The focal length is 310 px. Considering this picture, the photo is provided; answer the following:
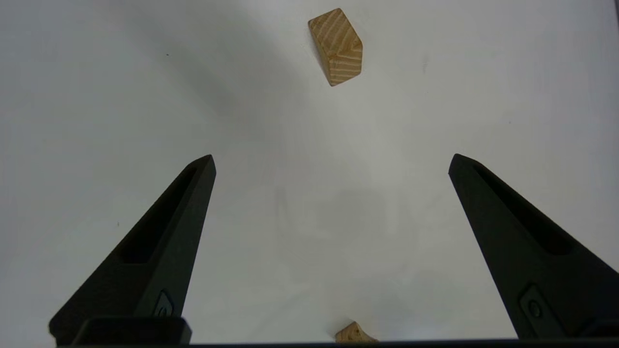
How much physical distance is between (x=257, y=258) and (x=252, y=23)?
0.196 meters

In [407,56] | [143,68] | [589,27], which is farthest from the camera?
[589,27]

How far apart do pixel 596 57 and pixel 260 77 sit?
0.297 metres

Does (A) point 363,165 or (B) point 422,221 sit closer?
(A) point 363,165

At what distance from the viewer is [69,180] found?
22.2 centimetres

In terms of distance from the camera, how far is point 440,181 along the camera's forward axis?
0.297 meters

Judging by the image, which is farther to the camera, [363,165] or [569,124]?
[569,124]

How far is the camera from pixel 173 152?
0.230m

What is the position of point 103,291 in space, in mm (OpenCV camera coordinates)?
(-45, 24, 66)

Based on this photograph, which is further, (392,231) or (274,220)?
(392,231)

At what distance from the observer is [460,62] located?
0.818 ft

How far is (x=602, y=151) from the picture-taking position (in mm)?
327

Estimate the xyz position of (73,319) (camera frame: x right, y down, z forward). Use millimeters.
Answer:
(-47, 28, 61)

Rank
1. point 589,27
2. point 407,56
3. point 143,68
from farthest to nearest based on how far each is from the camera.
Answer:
point 589,27, point 407,56, point 143,68

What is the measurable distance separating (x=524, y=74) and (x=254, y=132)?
235 millimetres

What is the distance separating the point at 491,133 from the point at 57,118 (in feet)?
1.125

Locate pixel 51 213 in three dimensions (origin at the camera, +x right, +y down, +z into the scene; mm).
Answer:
(-195, 26, 229)

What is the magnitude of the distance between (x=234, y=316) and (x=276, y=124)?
0.202 m

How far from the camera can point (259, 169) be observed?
25.1 cm

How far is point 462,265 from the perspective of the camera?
0.357m

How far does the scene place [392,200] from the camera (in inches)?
11.57

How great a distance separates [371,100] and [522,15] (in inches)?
5.37

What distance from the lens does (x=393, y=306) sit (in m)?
0.361
